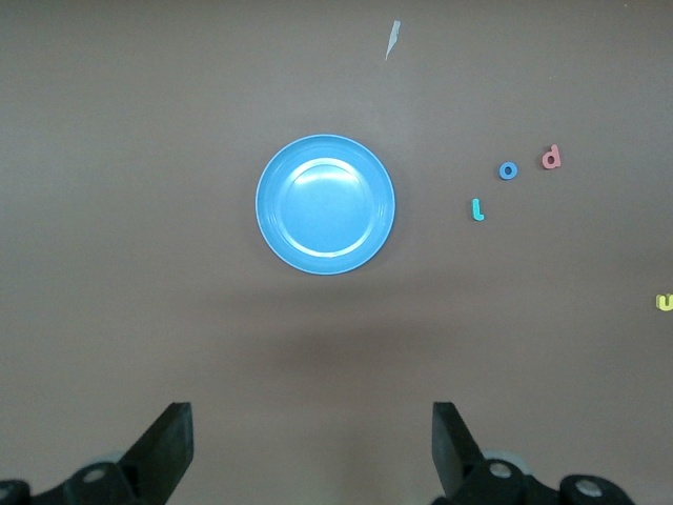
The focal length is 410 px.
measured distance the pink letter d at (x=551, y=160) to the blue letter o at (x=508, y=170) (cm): 6.5
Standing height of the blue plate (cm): 1.8
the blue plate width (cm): 19.9
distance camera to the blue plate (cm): 59.7
